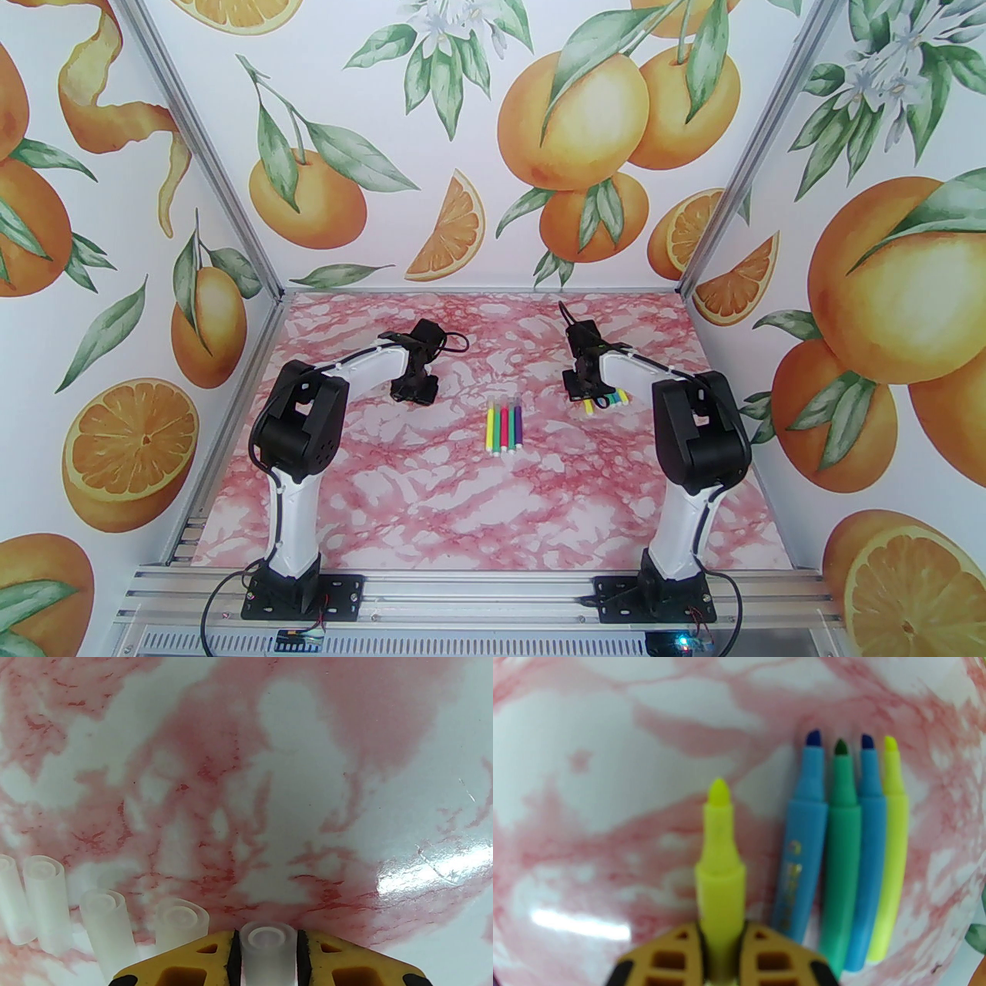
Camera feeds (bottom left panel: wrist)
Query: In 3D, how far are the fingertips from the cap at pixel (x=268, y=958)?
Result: I'd put it at 10 millimetres.
